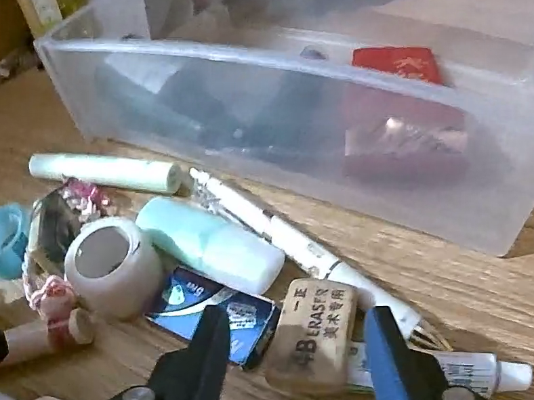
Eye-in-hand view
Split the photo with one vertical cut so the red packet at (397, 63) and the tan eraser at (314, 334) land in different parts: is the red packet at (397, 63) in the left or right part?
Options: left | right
right
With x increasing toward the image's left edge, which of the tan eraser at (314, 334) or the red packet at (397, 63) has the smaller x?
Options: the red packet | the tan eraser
the red packet
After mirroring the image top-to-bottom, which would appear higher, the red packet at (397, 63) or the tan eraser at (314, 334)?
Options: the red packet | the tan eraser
the tan eraser
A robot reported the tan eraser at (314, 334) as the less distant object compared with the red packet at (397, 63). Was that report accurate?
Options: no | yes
yes
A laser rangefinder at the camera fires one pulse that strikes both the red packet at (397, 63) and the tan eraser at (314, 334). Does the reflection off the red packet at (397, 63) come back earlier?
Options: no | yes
no
